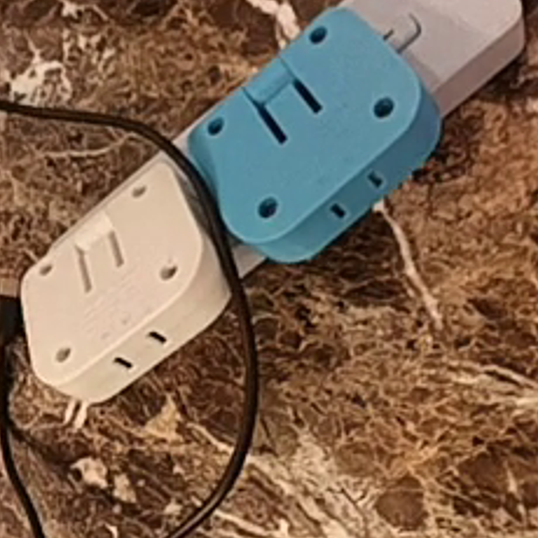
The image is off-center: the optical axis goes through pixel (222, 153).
in camera coordinates (x right, y down, z forward), what is the position of the blue plug? use m. Answer: 0.020, 0.000, 0.213
Estimate where the white power strip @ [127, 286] is relative to the camera in 3D, returning x, y, z in m with axes x right, y down, z forward. Answer: -0.026, 0.037, 0.217
